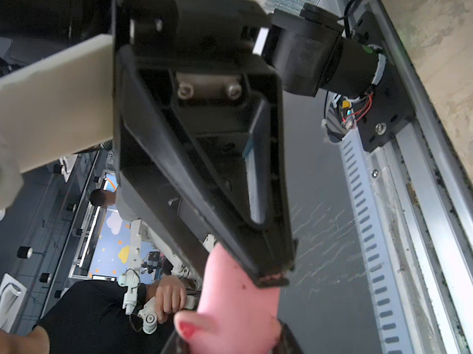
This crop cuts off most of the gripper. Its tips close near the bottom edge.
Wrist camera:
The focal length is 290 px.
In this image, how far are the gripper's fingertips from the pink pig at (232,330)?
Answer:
Distance is 1.1 cm.
